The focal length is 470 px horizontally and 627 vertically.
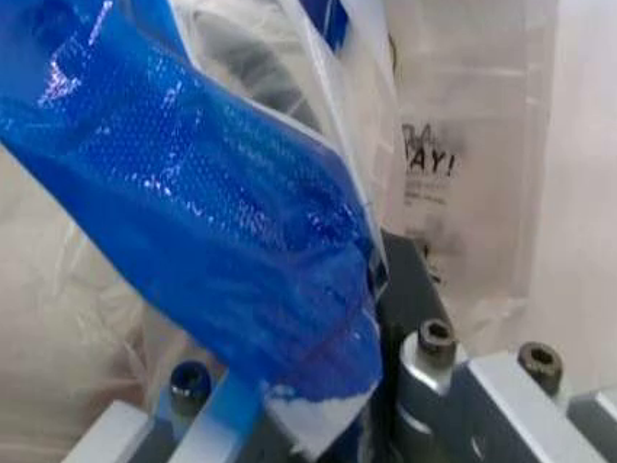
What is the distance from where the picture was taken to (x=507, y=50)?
0.314 m

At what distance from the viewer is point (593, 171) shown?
340 mm

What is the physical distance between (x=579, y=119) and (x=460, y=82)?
0.079m

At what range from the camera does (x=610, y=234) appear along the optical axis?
1.141 feet

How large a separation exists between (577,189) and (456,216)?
0.271ft

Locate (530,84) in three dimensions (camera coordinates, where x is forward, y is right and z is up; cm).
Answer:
(32.9, 14.9, 7.4)

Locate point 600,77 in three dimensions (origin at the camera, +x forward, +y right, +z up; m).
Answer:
(0.320, 0.189, 0.075)

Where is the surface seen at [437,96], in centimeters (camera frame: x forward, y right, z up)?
(36.1, 9.6, 7.6)

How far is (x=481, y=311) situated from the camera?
40.0cm

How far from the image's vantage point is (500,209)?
0.370 meters

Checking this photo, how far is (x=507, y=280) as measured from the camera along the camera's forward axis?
0.386 metres

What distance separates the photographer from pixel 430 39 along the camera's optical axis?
34.8 cm

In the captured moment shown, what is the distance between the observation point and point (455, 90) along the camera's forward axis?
353 millimetres

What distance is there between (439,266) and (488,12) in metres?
0.157

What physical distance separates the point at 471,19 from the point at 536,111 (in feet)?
0.218

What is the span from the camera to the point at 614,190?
1.109 feet
